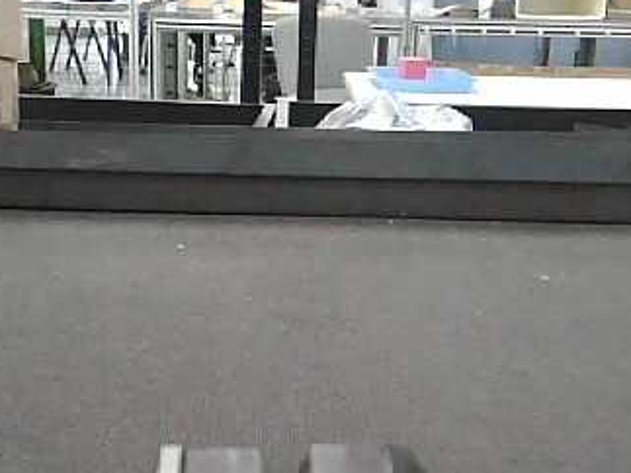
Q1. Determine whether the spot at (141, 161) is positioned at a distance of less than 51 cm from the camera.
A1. no

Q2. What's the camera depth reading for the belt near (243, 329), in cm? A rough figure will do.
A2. about 64 cm

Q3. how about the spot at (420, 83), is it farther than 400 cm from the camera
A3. no

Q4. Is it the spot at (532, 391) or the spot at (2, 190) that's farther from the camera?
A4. the spot at (2, 190)

